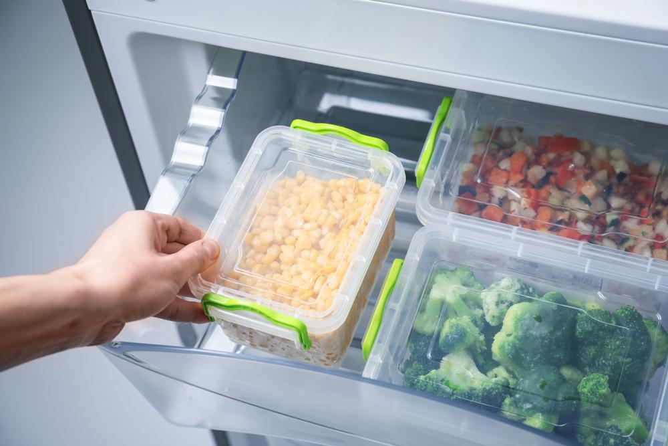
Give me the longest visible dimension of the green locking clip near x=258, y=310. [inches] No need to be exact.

3 inches

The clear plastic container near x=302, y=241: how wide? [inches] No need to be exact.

5 inches

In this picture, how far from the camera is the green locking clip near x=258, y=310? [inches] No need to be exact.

30 inches

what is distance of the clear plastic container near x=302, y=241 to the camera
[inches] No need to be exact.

32 inches

